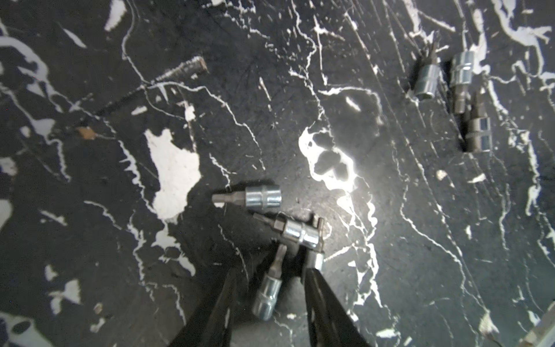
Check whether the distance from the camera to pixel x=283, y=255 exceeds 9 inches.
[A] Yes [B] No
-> [B] No
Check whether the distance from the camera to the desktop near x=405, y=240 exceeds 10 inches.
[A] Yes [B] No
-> [B] No
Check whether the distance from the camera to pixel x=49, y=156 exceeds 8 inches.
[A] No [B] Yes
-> [A] No
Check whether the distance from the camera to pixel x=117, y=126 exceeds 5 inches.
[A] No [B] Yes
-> [A] No
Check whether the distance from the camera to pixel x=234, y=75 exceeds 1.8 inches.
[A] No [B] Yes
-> [B] Yes
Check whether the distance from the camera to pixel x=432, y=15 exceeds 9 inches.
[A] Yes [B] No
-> [B] No
